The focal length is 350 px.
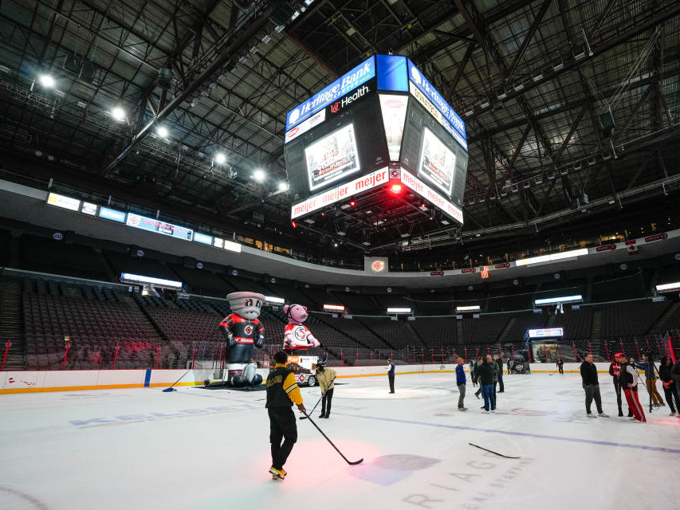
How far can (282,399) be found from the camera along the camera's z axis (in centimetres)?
442

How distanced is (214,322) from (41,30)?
1900cm

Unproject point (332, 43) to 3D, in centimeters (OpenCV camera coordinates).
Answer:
(-27, -892, 1481)

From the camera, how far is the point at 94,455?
17.2ft

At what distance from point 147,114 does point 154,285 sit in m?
13.4

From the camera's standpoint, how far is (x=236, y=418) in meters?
8.40

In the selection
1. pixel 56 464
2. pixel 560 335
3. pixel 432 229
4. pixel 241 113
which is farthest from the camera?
pixel 560 335

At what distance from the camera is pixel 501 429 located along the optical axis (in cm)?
684

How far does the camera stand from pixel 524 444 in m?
5.65

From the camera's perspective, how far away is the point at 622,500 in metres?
3.37

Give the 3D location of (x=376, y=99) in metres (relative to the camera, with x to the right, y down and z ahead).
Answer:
(1.13, -4.73, 10.61)

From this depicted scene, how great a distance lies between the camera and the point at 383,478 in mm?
4135

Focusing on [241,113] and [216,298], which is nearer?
[241,113]

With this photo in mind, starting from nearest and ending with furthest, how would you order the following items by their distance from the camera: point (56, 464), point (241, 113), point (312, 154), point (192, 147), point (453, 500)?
point (453, 500), point (56, 464), point (312, 154), point (241, 113), point (192, 147)

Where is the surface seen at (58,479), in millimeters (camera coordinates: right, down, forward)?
(-3258, 2605, 4218)

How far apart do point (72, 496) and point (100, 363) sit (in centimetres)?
1485

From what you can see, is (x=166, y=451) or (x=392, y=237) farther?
(x=392, y=237)

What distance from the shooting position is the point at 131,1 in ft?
47.0

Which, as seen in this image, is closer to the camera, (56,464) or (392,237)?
(56,464)

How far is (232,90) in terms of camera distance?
18.3 m

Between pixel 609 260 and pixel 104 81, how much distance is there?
43181 mm

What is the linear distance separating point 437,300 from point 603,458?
4058cm

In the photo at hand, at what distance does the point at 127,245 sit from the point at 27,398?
1965cm
